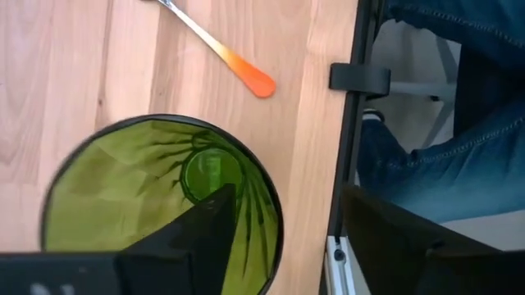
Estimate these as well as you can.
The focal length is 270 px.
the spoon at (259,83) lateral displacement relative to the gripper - 1.6 cm left.
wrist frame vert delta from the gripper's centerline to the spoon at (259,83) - 2.7 cm up.
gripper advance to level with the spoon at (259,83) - 17.6 cm.
